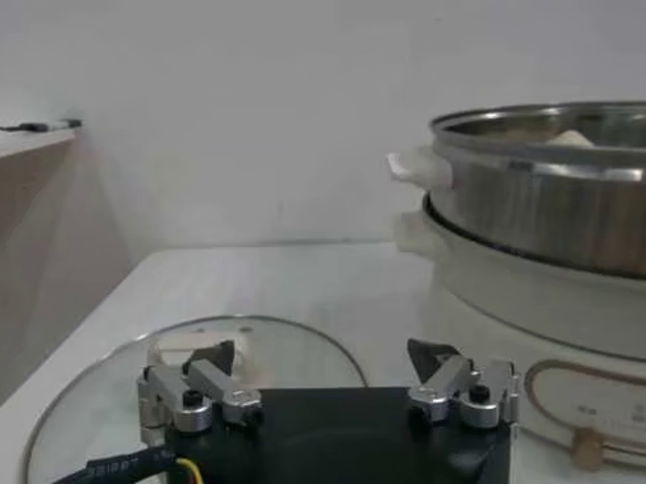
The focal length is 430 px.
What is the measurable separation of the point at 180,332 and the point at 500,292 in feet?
1.115

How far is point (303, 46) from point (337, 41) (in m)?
0.049

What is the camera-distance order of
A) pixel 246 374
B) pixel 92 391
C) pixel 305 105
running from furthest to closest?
pixel 305 105, pixel 92 391, pixel 246 374

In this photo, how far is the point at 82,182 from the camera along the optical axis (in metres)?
0.700

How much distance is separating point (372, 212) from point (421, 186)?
0.365 m

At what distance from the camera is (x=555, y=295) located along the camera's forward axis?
0.284 meters

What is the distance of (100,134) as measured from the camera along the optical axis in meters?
0.670

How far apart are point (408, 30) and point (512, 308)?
44.9 centimetres

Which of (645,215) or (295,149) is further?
(295,149)

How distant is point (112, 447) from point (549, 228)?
36.1cm

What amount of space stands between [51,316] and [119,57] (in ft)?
1.640

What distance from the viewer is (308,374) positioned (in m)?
0.409

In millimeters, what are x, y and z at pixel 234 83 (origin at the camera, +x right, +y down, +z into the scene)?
(-132, -236, 638)

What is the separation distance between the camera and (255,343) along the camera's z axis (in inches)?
18.00

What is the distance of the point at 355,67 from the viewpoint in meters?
0.625

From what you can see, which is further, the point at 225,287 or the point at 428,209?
the point at 225,287

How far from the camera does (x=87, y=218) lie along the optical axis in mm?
723

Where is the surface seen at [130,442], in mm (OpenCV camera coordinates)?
(-157, 163, 340)

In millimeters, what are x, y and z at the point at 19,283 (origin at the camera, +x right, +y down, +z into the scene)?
(-569, 77, 772)

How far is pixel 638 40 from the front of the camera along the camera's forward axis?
598 mm

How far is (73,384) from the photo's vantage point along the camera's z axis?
0.408 m

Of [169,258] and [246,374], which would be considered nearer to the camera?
[246,374]

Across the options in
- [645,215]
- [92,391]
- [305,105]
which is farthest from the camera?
[305,105]
